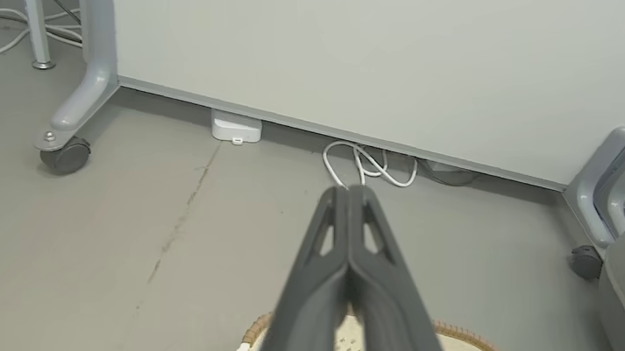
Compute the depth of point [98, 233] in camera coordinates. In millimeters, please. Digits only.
636
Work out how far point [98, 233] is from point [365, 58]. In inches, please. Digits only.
19.4
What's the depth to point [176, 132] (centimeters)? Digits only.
83.0
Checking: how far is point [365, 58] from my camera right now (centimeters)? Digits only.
72.1
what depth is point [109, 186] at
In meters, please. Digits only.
0.702
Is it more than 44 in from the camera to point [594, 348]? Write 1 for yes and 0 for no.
0
